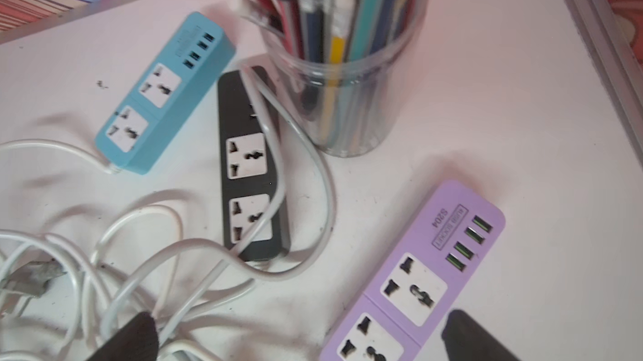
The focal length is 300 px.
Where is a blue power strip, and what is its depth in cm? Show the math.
Position in the image: (164, 92)
Endpoints: (114, 164), (218, 25)
Size in the image = sqrt((218 - 114)^2 + (164 - 25)^2) = 174 px
Real size ≈ 16.1 cm
Distance from the camera = focal length * real size / size in the image = 300 * 16.1 / 174 = 27.8 cm
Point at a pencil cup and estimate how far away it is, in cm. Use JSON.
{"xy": [348, 111], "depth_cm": 18.4}
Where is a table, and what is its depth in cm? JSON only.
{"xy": [538, 120], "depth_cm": 25.3}
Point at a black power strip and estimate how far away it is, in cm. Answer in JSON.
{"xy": [250, 162], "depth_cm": 25.9}
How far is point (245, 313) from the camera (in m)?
0.260
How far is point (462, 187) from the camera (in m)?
0.222
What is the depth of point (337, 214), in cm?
26.5
